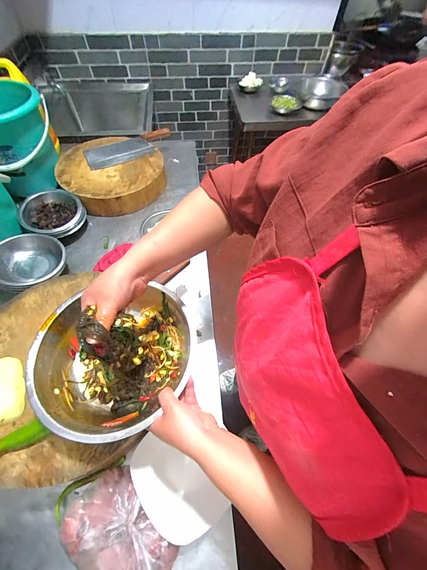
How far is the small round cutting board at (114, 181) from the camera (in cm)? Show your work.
Opposite edges: (55, 176), (167, 176)
Physical size ≈ 39.7 cm
Apparent size = 167 − 55 = 112 px
Focal length ≈ 240 px
Depth = focal length × physical size ÷ apparent size = 240 × 39.7 ÷ 112 = 85.1 cm
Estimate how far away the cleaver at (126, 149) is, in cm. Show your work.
Opposite edges: (85, 158), (170, 135)
Physical size ≈ 32.4 cm
Apparent size = √((170 − 85)² + (158 − 135)²) = 88 px
Depth = focal length × physical size ÷ apparent size = 240 × 32.4 ÷ 88 = 88.4 cm
